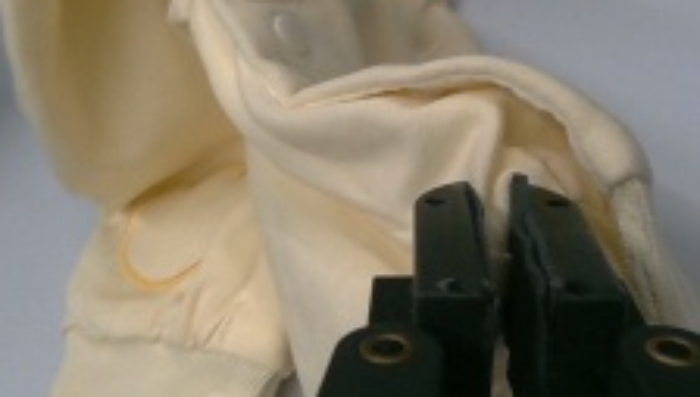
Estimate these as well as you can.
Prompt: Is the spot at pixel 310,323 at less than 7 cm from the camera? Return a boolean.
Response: False

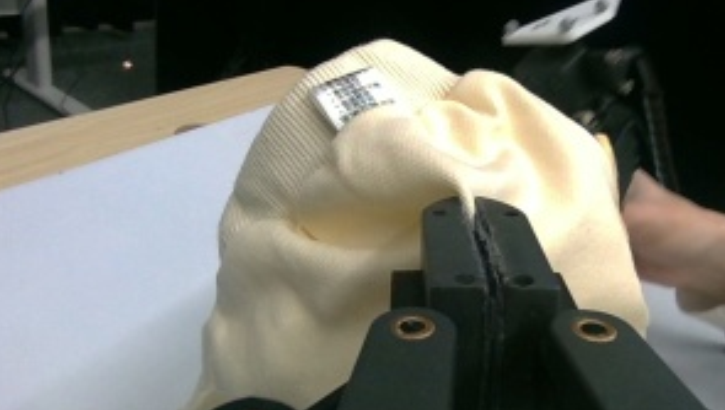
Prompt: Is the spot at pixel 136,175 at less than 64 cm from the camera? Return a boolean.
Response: True

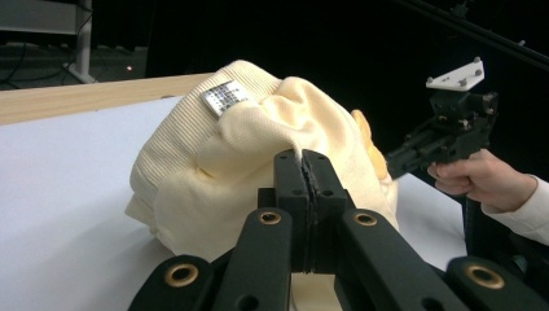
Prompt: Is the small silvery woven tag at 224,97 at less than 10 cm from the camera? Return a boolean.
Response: False

